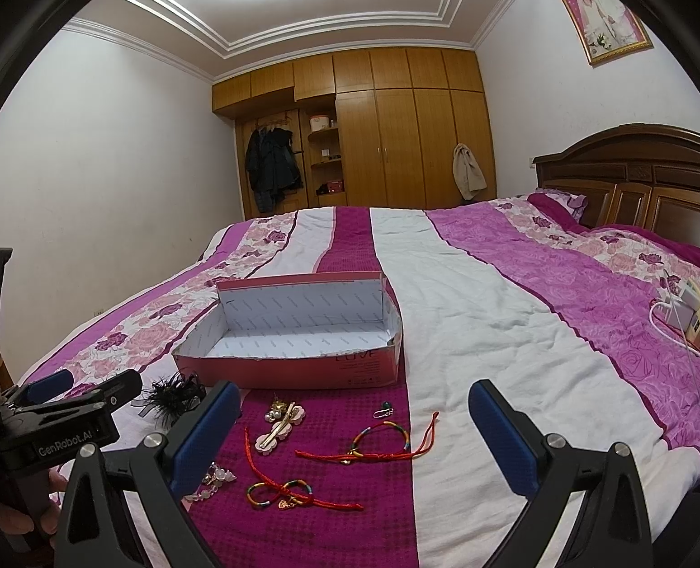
- How far is the pink hair clip at 280,428 from where the picture was taken, in m?
= 0.224
- Between the point at 561,145 and the small earring at 384,410, which is at greater depth?
= point at 561,145
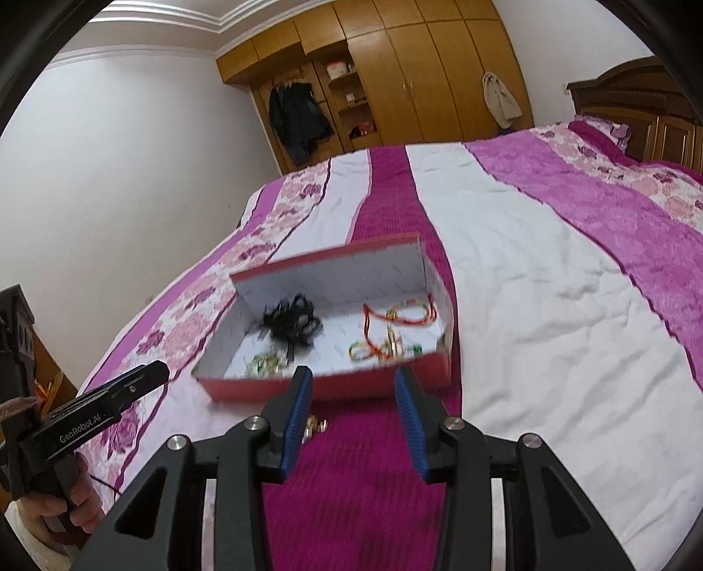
- How far is the point at 155,131 from where the picture was taken, in m?
= 1.340
- Between the point at 318,160 and the point at 199,133, which is at greater depth?
= point at 318,160
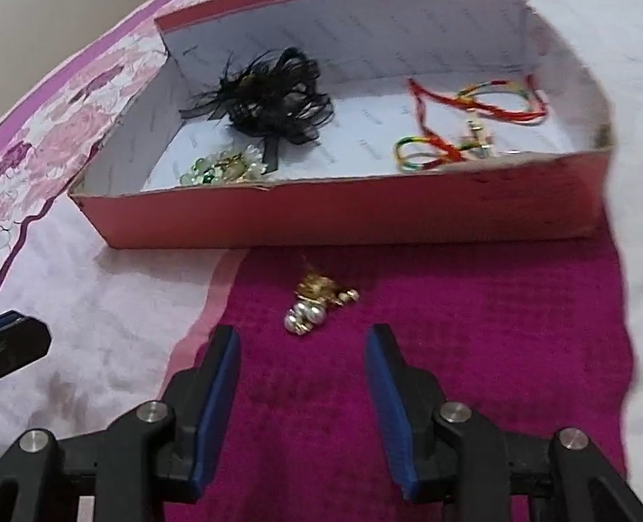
- How far is the box at 333,224 from where the picture was taken, in m?
= 0.174
- Between the point at 534,62 and the point at 5,86, which is at greater depth?
= point at 5,86
